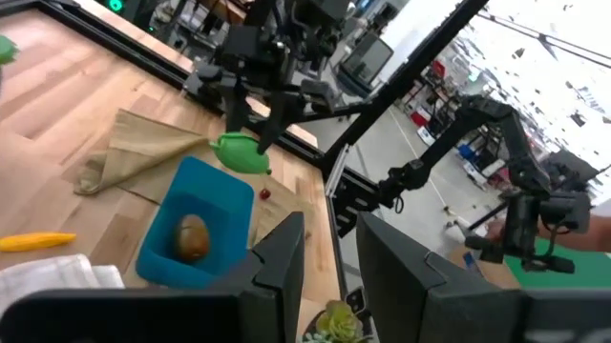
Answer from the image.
- Suppose the picture is rotated 360 degrees. Which side of the gripper would the brown round toy fruit located at <194, 236> then be on, right or left?
= left
- Which direction in the picture, right or left, would the brown round toy fruit located at <194, 236> travel if it were pushed directly away from the gripper?
= left
